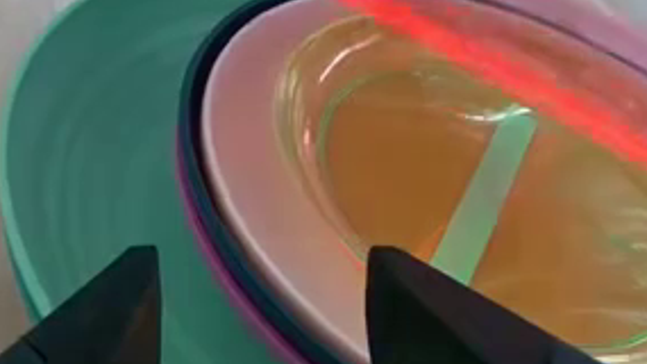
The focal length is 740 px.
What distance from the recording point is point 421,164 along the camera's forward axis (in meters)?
0.241

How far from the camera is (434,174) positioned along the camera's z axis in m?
0.238

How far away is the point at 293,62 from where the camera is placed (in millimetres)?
237

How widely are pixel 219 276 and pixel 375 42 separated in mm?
111

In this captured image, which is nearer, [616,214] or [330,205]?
[330,205]

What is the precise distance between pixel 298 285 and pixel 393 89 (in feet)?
0.325

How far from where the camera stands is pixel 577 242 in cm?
23.6

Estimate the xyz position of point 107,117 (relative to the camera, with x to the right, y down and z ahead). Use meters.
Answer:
(-0.070, -0.021, 0.232)

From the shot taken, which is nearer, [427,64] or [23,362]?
[23,362]

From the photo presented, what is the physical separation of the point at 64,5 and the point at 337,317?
0.754 feet

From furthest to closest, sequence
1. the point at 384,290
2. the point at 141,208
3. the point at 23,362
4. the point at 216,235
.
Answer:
the point at 141,208
the point at 216,235
the point at 384,290
the point at 23,362

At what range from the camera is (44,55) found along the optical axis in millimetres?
215

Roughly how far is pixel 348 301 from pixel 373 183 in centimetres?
6.0

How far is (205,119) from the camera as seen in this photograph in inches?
8.01

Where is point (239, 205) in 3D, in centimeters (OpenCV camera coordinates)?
(-2.2, 0.6, 18.7)

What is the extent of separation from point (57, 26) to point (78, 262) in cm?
7.9

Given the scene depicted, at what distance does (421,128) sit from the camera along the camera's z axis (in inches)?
9.83

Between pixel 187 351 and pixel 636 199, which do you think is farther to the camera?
pixel 636 199

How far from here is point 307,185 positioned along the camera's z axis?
20.4 centimetres

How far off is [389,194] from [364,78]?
0.044 m

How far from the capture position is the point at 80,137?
0.219 m

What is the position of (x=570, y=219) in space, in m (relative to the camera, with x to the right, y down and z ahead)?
(0.073, 0.011, 0.239)

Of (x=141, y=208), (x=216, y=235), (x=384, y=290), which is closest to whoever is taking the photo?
(x=384, y=290)
